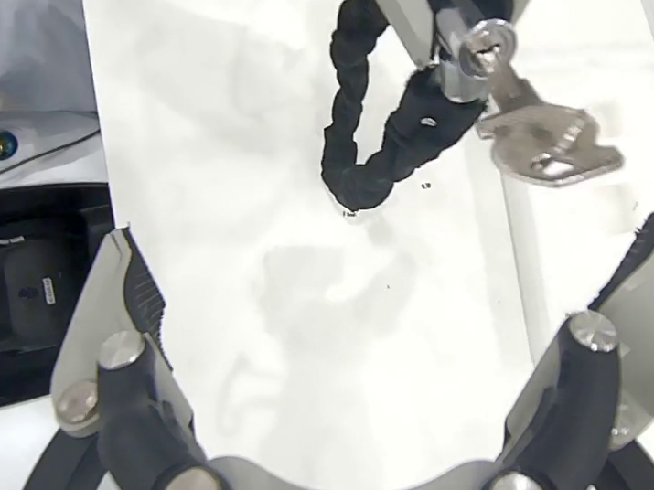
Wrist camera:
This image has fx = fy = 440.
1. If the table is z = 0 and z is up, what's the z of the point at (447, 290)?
It's 0.0 cm up.
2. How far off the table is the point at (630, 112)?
Its height is 3.3 cm.
